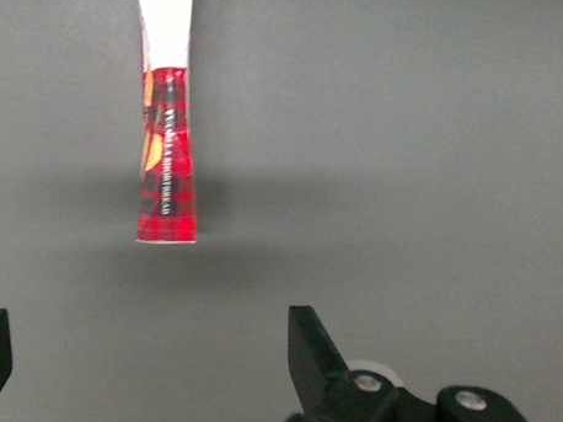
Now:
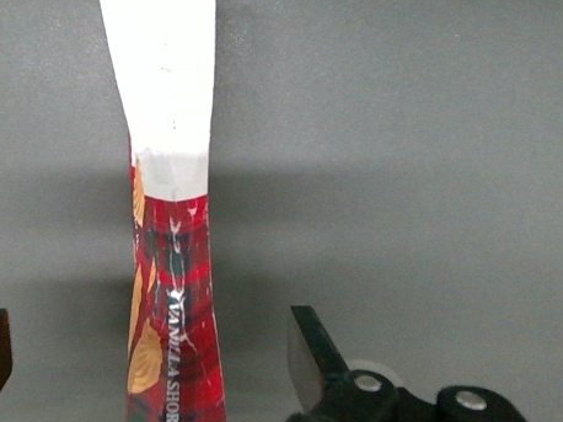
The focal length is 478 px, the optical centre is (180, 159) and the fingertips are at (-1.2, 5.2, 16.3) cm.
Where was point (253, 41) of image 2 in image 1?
out of view
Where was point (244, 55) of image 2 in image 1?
[214, 6]
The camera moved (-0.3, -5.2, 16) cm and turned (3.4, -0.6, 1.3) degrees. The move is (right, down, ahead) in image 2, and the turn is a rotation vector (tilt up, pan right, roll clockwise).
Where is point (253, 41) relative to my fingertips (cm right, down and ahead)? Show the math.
Same point in image 1: out of view, so can't triangulate
Depth ~ 25.0 cm
Right of the camera = (x - centre x) * depth / focal length = (253 - 180) * 25.0 / 478 = 3.8 cm
Down from the camera = (y - centre y) * depth / focal length = (41 - 159) * 25.0 / 478 = -6.2 cm
Offset = (right, down, depth) - fingertips = (3.8, -6.2, 25.0) - (-1.2, 5.2, 16.3) = (5.0, -11.4, 8.7) cm
Between the fingers? no
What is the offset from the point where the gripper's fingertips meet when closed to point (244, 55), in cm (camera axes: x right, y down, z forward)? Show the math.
Same point in image 1: (214, 6)
Lens distortion: small
Corrected for the turn = (214, 6) rotated by (-3.4, 0.6, -1.3) degrees = (215, 36)
Shift in x = 215 - 244 = -29 px
Pixels from centre = 215 - 180 = 35 px
Depth = (focal length * move right - pixels from centre * move ahead) / shift = (478 * (-0.3) - 35 * 16) / (-29) = (-143.4 - 560) / (-29) = -703.4 / (-29) = 24.3 cm
Right of the camera = (x - centre x) * depth / focal length = (244 - 180) * 24.3 / 478 = 3.3 cm
Down from the camera = (y - centre y) * depth / focal length = (55 - 159) * 24.3 / 478 = -5.3 cm
Offset = (right, down, depth) - fingertips = (3.3, -5.3, 24.3) - (-1.2, 5.2, 16.3) = (4.5, -10.5, 8.0) cm
Between the fingers? no
